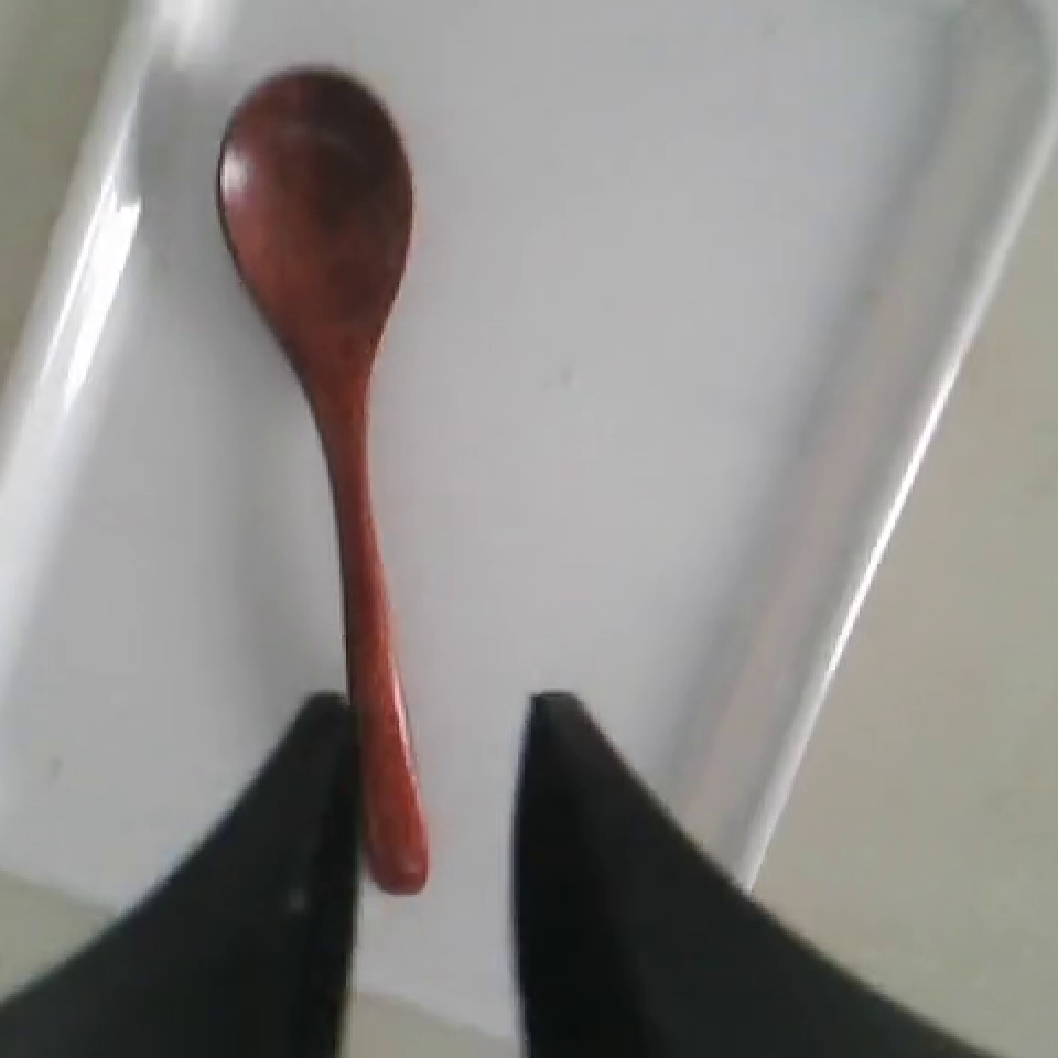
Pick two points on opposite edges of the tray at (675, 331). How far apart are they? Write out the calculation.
Physical span ≈ 20.0 cm
Opposite edges: (45, 278), (883, 554)
Apparent span = √((883 − 45)² + (554 − 278)²) = 882 px
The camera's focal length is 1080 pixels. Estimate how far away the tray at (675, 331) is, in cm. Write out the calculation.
Depth = focal length × physical span ÷ apparent span = 1080 × 20.0 ÷ 882 = 24.5 cm
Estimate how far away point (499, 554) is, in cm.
25.5
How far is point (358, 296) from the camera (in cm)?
23.4
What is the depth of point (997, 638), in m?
0.26
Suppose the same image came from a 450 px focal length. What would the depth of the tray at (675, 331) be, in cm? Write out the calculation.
Depth = focal length × physical span ÷ apparent span = 450 × 20.0 ÷ 882 = 10.2 cm
